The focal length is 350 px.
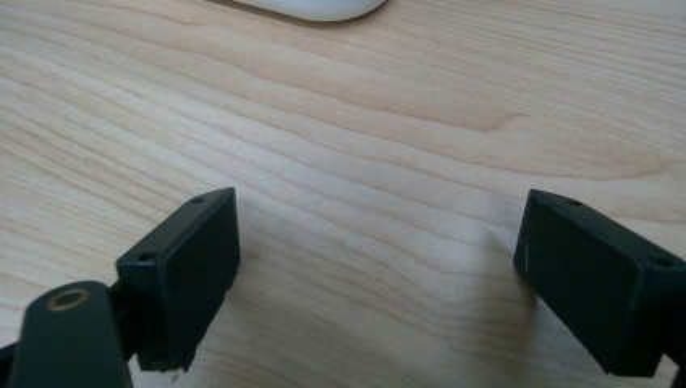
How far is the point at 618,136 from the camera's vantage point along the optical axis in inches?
4.87

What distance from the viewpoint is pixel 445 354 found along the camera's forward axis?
0.095 meters

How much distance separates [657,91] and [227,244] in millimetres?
163

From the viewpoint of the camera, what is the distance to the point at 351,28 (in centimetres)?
14.9

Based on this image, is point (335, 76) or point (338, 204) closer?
point (338, 204)

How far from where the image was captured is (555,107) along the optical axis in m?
0.130

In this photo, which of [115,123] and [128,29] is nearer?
[115,123]

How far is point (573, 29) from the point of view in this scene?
148 millimetres

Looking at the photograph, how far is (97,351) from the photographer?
49 mm

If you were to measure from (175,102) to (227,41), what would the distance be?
36 millimetres

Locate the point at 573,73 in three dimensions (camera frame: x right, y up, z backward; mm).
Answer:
(91, 47, -137)

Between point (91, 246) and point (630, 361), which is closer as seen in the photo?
point (630, 361)

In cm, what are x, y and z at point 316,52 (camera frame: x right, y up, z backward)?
(-1.1, 5.7, -14.2)

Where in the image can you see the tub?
(313,7)

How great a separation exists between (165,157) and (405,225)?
8.5 cm

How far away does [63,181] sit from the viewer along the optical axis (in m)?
0.118

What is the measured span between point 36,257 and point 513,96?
0.171m

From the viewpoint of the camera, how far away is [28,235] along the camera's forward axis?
0.111 metres
